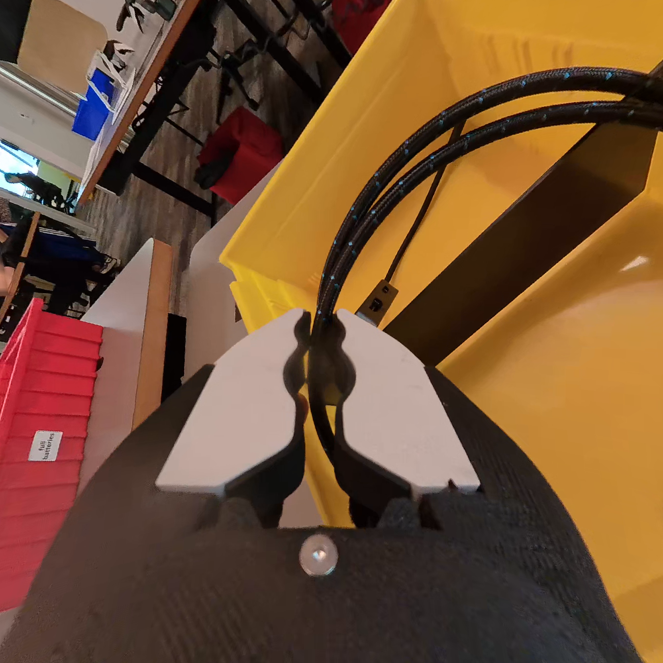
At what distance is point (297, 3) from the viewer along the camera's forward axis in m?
1.355

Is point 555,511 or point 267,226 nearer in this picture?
point 555,511

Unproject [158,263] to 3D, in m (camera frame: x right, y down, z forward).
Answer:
(-0.269, -0.105, 0.487)

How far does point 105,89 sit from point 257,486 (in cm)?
220.2

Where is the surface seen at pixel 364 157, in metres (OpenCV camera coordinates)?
(0.023, -0.127, 0.237)

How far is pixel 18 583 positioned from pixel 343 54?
6.428 ft

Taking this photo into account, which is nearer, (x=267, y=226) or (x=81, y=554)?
(x=81, y=554)

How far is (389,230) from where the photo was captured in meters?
0.277

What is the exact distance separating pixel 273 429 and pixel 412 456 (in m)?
0.032

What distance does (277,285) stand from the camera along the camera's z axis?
0.272 metres

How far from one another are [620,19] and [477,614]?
0.191 meters

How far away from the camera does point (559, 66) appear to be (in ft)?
0.513

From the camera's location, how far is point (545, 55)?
15.8 centimetres

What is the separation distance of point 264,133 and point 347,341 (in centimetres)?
199.9

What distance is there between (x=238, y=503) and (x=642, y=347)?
197 mm

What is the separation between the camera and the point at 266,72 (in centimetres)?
224.8

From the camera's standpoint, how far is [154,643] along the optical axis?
1.56 inches

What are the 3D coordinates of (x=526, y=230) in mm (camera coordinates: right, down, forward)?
(88, -46, 151)

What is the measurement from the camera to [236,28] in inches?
114.97

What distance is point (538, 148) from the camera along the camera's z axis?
0.214m
